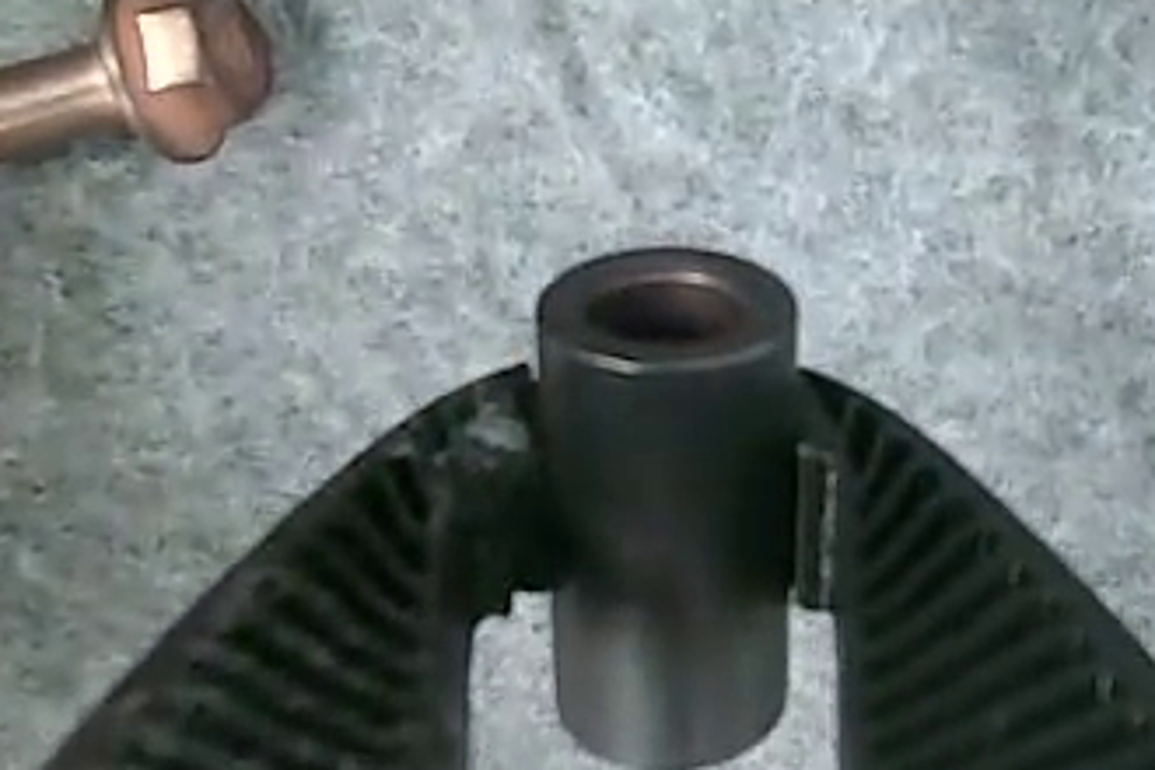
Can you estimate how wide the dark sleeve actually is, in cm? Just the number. 1.9
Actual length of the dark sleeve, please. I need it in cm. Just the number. 4.3
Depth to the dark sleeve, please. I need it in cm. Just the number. 11.5
